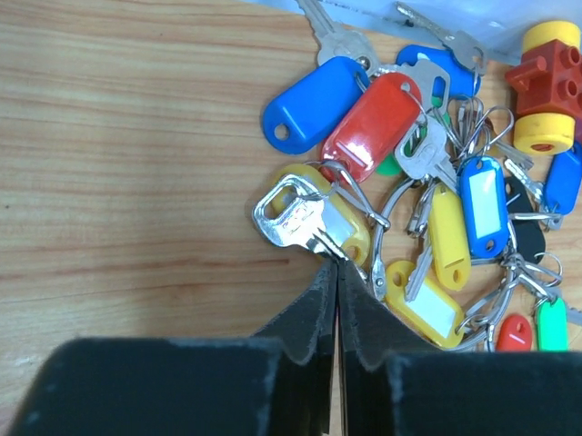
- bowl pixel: Bowl not found
- pixel of the keys: 482,194
- the silver key at 298,213 left or right of hand: left
